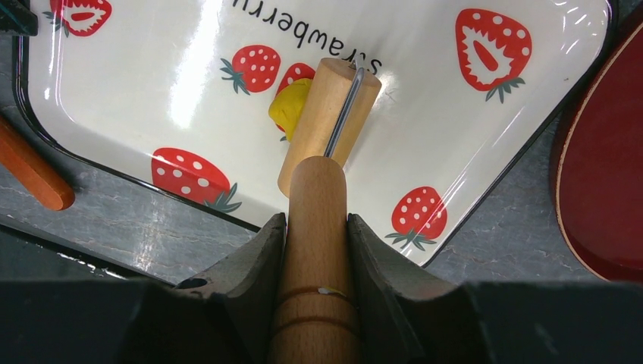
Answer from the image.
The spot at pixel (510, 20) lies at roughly 21.1 centimeters from the camera.
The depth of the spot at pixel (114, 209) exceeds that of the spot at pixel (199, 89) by 5.8 centimeters.
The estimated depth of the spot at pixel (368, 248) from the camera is 10.1 centimeters.
